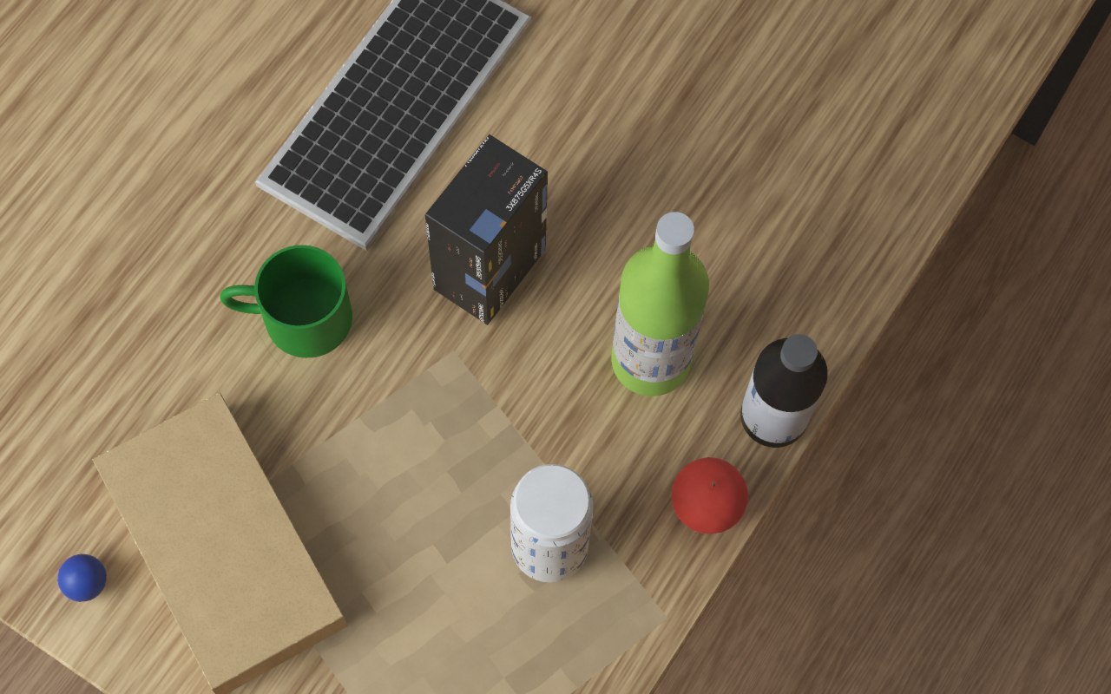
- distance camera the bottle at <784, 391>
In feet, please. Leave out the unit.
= 5.4
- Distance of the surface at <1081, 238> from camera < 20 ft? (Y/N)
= Y.
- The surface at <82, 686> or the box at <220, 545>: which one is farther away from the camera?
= surface at <82, 686>
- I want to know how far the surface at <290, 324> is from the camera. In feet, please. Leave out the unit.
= 5.9
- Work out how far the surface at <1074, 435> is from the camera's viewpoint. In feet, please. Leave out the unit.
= 8.3
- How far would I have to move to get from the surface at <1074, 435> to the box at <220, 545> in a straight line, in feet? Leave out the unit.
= 4.3
